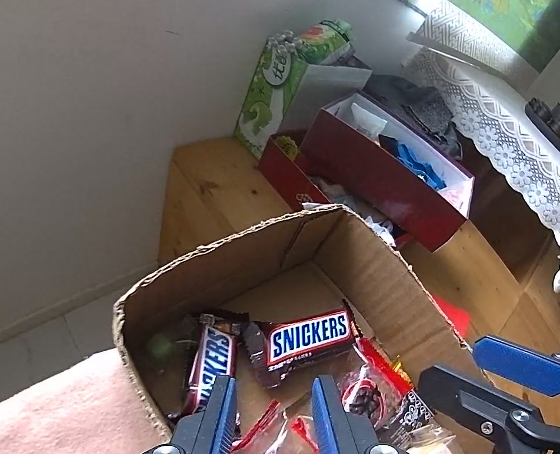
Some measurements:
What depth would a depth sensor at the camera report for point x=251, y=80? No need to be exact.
28 in.
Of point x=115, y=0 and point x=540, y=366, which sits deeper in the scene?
Point x=115, y=0.
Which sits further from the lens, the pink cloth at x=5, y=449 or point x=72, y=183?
Point x=72, y=183.
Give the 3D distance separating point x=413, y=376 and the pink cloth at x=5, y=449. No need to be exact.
11 in.
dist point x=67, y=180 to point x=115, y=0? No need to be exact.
13 in.
